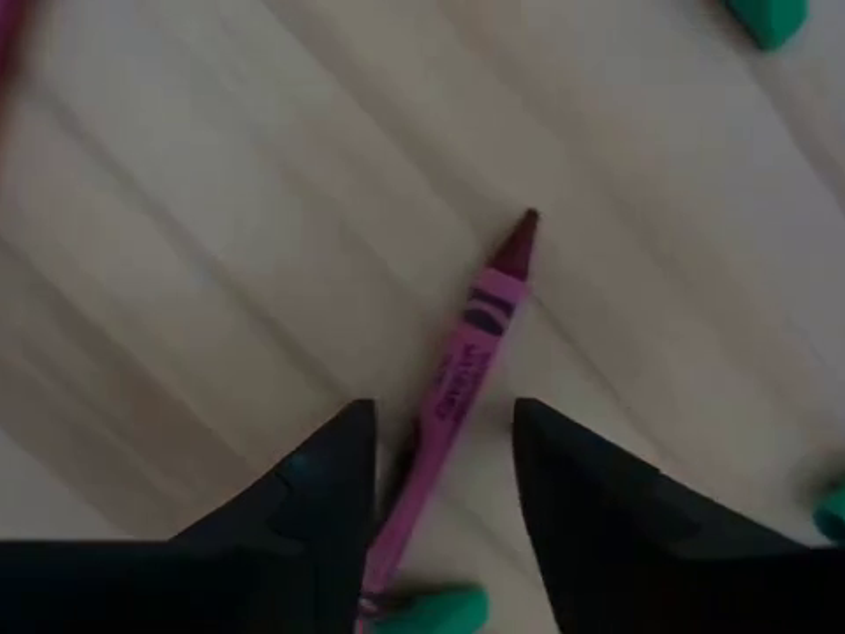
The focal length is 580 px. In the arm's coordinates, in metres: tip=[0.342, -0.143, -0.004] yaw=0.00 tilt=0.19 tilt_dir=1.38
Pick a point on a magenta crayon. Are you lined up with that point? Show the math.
Magenta crayon: pixel (460, 381)
Spot straight below the gripper: (449, 416)
Gap right in the picture ~ 0.002 m
Gap up in the picture ~ 0.009 m
Picture right, in the arm's axes = (cos(yaw), sin(yaw)) = (cos(0.00), sin(0.00)) = (1.000, 0.000)
Picture up, in the arm's axes = (-sin(yaw), cos(yaw)) = (0.000, 1.000)
Move = gap right * picture right + gap up * picture up = 0.002 * (1.000, 0.000) + 0.009 * (0.000, 1.000) = (0.002, 0.009) m
Target = tip + move = (0.342, -0.143) + (0.002, 0.009) = (0.344, -0.134) m
Length of the move = sqrt(0.002**2 + 0.009**2) = 0.009 m
Lined up (within 0.02 m)? 0.009 < 0.02, so yes
